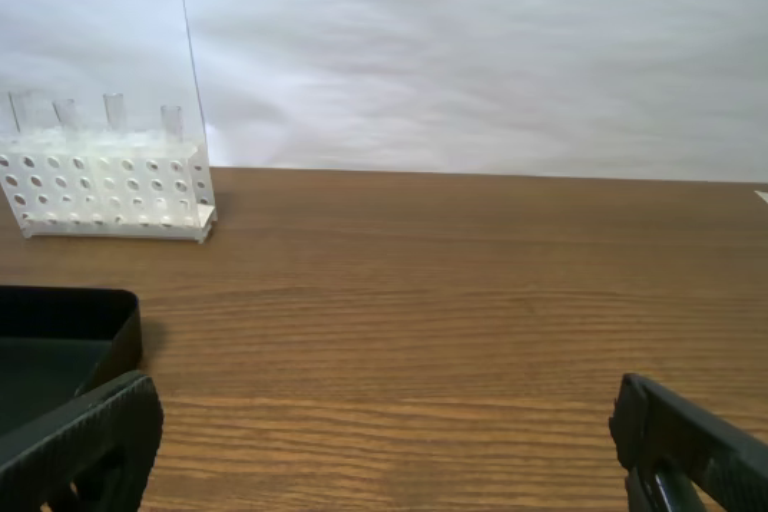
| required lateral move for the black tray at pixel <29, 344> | Left |
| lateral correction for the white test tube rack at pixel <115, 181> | Left by 27 centimetres |
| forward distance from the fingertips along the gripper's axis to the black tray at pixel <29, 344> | 16 centimetres |
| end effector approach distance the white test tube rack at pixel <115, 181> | 31 centimetres |
